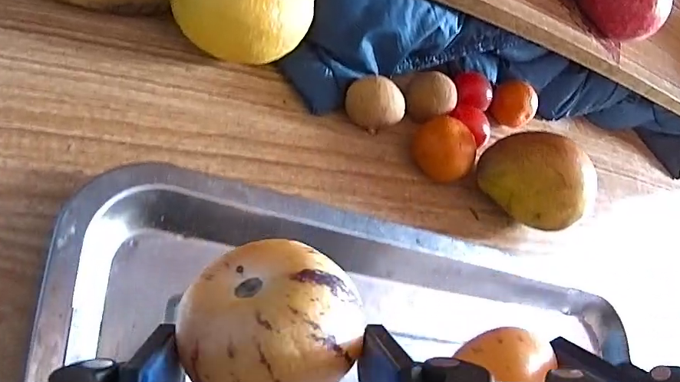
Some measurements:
the lemon near (245, 0)–the small orange near (441, 149) distance (cm):
11.9
the small orange near (441, 149)/the lemon farther from lens:
small orange
the small orange near (441, 149)_width (cm):
3.3
